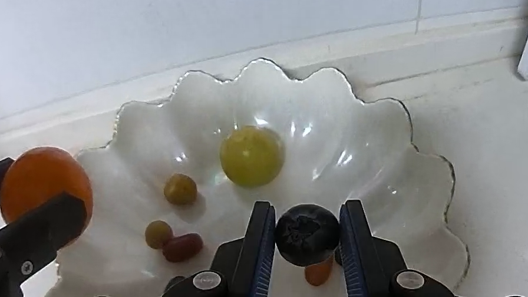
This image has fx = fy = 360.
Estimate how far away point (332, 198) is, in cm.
27.5
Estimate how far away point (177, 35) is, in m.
0.303
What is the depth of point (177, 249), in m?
0.241
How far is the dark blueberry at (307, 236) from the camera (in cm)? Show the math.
Physical size: about 2.0 cm
Edges: (307, 204), (307, 266)
Size in pixels = 266 - 204 = 62 px
Distance = focal length * physical size / size in pixels = 360 * 2.0 / 62 = 11.6 cm
